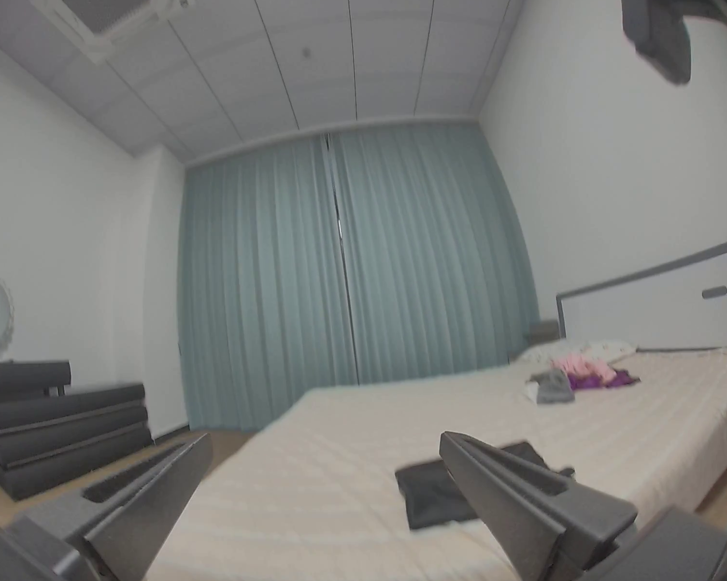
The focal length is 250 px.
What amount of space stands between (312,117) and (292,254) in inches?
56.18

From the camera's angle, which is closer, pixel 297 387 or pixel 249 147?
pixel 297 387

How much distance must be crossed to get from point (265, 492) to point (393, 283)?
179.5cm

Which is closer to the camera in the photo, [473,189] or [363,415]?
[363,415]

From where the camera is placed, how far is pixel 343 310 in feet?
6.625

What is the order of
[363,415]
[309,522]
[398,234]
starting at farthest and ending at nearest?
[398,234] → [363,415] → [309,522]

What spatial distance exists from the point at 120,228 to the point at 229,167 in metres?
1.281

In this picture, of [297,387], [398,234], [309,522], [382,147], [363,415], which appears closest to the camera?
[309,522]

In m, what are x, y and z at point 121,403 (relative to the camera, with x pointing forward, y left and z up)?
(1.192, 1.748, -0.797)

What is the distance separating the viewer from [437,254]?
6.960ft

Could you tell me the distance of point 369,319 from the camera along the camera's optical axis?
2.006 m

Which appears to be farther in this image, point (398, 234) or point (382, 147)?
point (382, 147)

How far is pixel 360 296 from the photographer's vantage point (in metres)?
2.041

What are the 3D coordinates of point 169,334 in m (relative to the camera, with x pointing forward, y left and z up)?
(1.823, 1.736, -0.364)

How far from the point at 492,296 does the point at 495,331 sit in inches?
11.54

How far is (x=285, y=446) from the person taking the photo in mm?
654

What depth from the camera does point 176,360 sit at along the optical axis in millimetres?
1846

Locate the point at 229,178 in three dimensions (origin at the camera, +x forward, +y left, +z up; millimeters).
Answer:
(2300, 1356, 1214)

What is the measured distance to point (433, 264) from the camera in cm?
210.2

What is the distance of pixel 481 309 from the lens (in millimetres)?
2040

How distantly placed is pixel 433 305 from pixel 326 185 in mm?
1435

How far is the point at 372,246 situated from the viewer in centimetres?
212.6

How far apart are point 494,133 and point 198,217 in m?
3.125
